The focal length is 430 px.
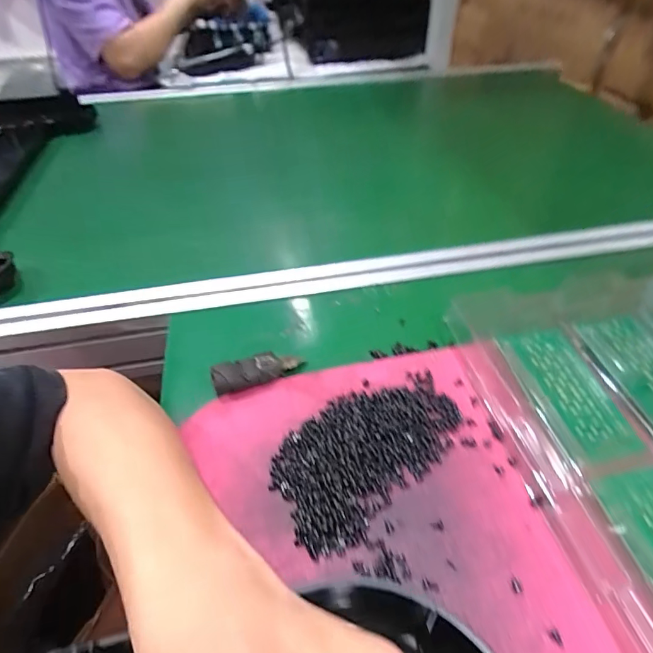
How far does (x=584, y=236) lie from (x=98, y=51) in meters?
1.08

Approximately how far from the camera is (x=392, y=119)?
101.6 centimetres

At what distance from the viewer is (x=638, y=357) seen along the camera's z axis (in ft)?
1.07

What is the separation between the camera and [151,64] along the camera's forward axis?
947 millimetres

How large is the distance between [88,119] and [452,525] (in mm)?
835

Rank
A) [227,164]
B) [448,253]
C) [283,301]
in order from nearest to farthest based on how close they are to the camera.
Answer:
[283,301] → [448,253] → [227,164]

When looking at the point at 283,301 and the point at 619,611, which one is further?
the point at 283,301

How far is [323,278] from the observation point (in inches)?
17.06

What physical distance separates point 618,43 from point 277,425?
125.8 centimetres

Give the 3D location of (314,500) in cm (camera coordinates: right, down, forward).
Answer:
(-0.7, 10.4, 26.0)

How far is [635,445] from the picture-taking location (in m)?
0.28

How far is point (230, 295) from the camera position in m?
0.42

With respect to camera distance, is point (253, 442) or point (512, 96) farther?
point (512, 96)

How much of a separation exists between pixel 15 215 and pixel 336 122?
710 mm

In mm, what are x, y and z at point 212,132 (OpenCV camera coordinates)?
(-257, -437, 980)

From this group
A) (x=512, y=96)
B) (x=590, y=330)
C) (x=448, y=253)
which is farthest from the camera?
(x=512, y=96)

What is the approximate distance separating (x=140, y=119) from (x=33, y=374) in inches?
28.67

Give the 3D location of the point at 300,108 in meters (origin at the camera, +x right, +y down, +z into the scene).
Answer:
(-0.054, -0.462, 0.920)

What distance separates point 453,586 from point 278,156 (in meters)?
1.05

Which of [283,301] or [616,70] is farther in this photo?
[616,70]

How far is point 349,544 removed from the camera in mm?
243

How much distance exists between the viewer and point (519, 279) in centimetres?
41.0

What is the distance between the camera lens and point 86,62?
1040 mm
